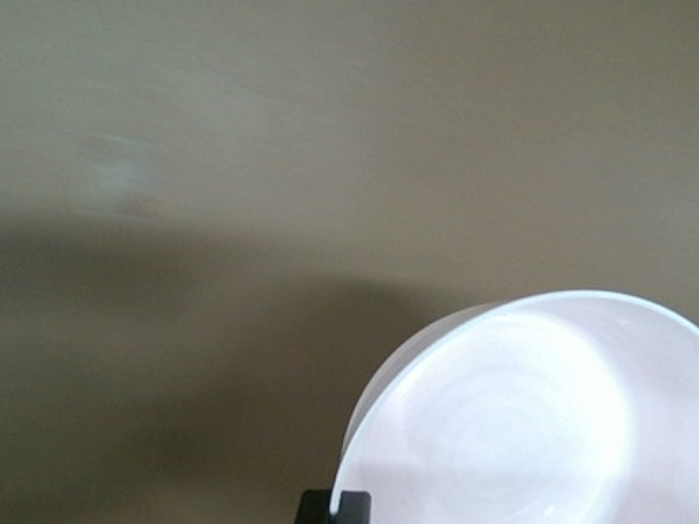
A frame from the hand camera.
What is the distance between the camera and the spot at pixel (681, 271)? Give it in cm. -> 34.4
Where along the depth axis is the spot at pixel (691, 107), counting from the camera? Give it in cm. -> 33.0
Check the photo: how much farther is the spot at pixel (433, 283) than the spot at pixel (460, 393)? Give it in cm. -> 10.5
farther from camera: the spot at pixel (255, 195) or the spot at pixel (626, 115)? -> spot at pixel (626, 115)
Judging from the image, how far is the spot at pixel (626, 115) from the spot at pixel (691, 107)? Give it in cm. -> 4.1
